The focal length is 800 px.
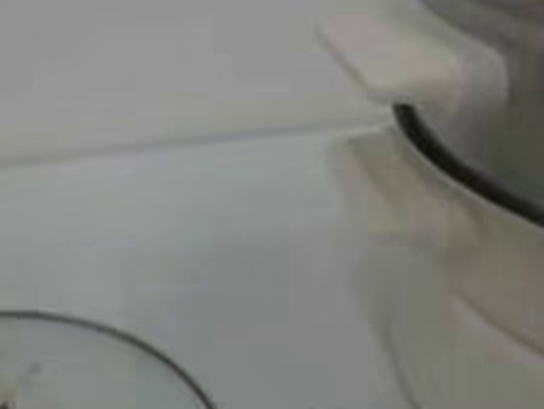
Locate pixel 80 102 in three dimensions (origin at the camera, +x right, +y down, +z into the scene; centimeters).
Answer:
(-15.5, -8.2, 63.2)

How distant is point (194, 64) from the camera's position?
637mm

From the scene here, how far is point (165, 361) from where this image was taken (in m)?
0.427

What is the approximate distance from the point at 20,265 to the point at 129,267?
74mm

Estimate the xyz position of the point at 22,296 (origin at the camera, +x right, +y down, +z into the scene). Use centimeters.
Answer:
(-15.7, 5.8, 48.3)

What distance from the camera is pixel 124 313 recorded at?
1.547 ft

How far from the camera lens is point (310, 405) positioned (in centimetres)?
41.2

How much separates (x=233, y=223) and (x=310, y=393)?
0.545 feet

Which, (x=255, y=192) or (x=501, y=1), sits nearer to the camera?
(x=501, y=1)

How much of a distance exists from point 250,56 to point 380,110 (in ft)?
0.404

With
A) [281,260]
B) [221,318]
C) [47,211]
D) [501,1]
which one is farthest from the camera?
[47,211]

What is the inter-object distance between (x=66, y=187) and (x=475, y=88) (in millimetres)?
391

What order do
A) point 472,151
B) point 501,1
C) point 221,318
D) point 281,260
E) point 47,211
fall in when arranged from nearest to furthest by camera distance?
point 501,1 → point 472,151 → point 221,318 → point 281,260 → point 47,211

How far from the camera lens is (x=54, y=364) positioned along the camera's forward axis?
16.57 inches

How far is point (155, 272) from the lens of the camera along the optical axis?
50.8cm

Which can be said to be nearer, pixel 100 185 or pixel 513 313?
pixel 513 313

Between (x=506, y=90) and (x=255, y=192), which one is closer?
(x=506, y=90)

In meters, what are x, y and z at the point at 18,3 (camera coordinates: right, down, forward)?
(-0.193, -0.152, 0.585)

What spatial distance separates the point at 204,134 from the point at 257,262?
0.185 meters

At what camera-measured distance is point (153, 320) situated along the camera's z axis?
46.8 cm

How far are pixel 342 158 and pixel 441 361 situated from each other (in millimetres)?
101

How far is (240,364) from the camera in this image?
0.437m

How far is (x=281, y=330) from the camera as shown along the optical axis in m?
0.461
